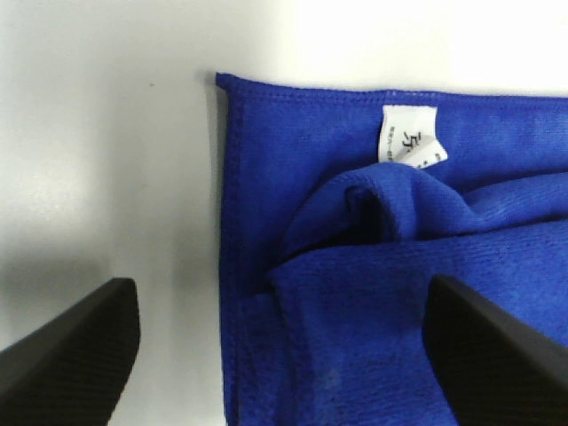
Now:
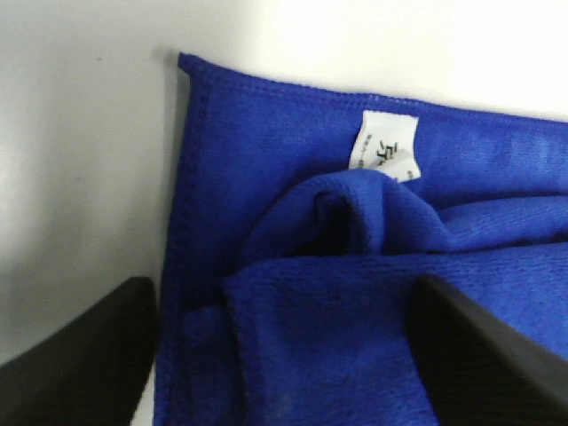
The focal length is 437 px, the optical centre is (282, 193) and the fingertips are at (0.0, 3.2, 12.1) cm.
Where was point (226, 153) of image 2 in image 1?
[263, 155]
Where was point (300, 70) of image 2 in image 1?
[320, 76]
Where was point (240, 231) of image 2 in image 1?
[280, 219]
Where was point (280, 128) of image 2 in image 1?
[308, 128]
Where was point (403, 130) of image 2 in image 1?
[424, 119]
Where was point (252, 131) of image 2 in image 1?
[284, 133]
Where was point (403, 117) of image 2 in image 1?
[422, 108]
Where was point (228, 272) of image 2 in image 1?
[274, 260]
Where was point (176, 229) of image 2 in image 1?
[226, 222]
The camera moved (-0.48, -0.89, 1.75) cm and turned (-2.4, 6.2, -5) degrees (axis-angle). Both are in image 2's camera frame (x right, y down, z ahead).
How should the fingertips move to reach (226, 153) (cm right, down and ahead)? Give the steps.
Match in image 1: (263, 155)
Lens distortion: small
Corrected for the turn = (263, 155) rotated by (2.4, -6.2, 5) degrees = (219, 132)
Disparity in y = 132 - 153 = -21 px
Pixels from centre = 132 - 193 = -61 px
Depth = (focal length · move down - pixels from centre · move ahead) / disparity = (437 · (-0.89) - (-61) · 1.75) / (-21) = (-388.93 - (-106.75)) / (-21) = -282.18 / (-21) = 13.4 cm
Right of the camera = (x - centre x) · depth / focal length = (226 - 282) · 13.4 / 437 = -1.7 cm
Down from the camera = (y - centre y) · depth / focal length = (153 - 193) · 13.4 / 437 = -1.2 cm
From the fingertips = (right, down, depth) - fingertips = (-1.7, -1.2, 13.4) - (0.0, 3.2, 12.1) = (-1.7, -4.4, 1.3) cm
Between the fingers? no
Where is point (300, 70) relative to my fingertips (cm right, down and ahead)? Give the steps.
Match in image 1: (320, 76)
Lens distortion: small
Corrected for the turn = (320, 76) rotated by (2.4, -6.2, 5) degrees = (284, 59)
Disparity in x = 284 - 300 = -16 px
Pixels from centre = 284 - 282 = 2 px
Depth = (focal length · move right - pixels from centre · move ahead) / disparity = (437 · (-0.48) - 2 · 1.75) / (-16) = (-209.76 - 3.5) / (-16) = -213.26 / (-16) = 13.3 cm
Right of the camera = (x - centre x) · depth / focal length = (300 - 282) · 13.3 / 437 = 0.5 cm
Down from the camera = (y - centre y) · depth / focal length = (70 - 193) · 13.3 / 437 = -3.7 cm
From the fingertips = (right, down, depth) - fingertips = (0.5, -3.7, 13.3) - (0.0, 3.2, 12.1) = (0.5, -6.9, 1.2) cm
Between the fingers? no
